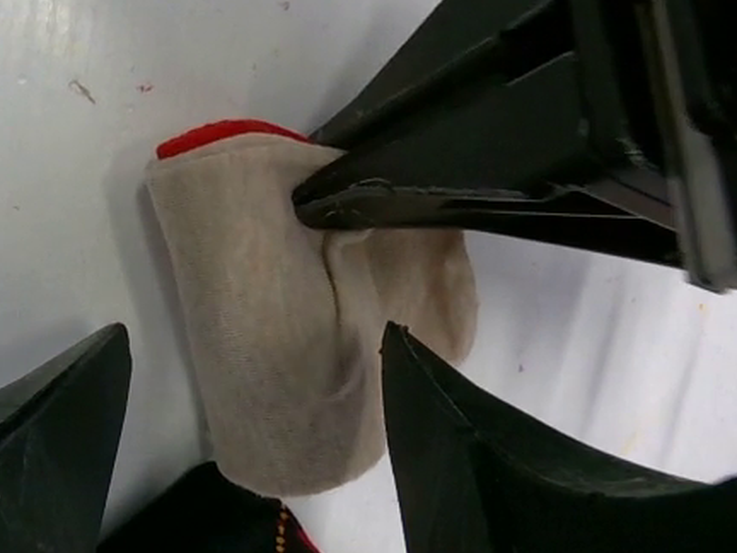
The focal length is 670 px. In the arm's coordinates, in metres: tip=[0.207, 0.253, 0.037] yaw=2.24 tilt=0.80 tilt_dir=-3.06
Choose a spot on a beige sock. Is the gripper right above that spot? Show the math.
Beige sock: pixel (290, 304)
Where the gripper would land: (243, 336)
Offset right in the picture ~ 0.011 m
Offset up in the picture ~ 0.007 m
Picture right, in the arm's axes = (cos(yaw), sin(yaw)) = (cos(2.24), sin(2.24)) = (-0.620, 0.784)
Picture up, in the arm's axes = (-sin(yaw), cos(yaw)) = (-0.784, -0.620)
Move = offset right * picture right + offset up * picture up = 0.011 * (-0.620, 0.784) + 0.007 * (-0.784, -0.620) = (-0.012, 0.004) m
New position = tip + move = (0.207, 0.253) + (-0.012, 0.004) = (0.195, 0.257) m
Distance to move = sqrt((-0.012)**2 + 0.004**2) = 0.013 m
Lined up (within 0.02 m)? 0.013 < 0.02, so yes
